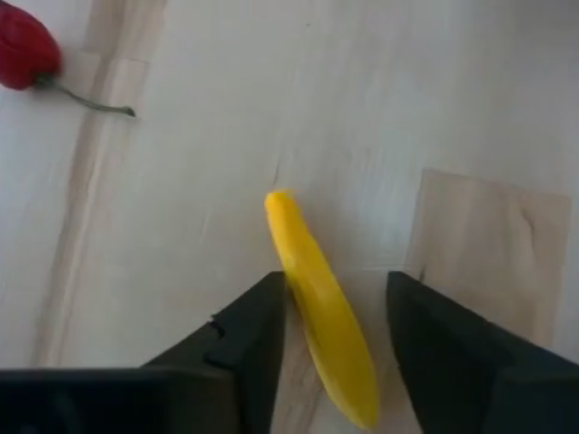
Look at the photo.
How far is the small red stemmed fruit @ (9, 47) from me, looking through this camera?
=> About 109 mm.
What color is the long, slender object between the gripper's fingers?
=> The long, slender object is yellow.
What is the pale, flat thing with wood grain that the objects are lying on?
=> It is a wooden surface, such as a tabletop.
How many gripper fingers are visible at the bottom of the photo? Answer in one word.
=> Two
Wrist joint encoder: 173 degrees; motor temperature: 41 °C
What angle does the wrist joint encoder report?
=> The wrist joint encoder reports 173 degrees.
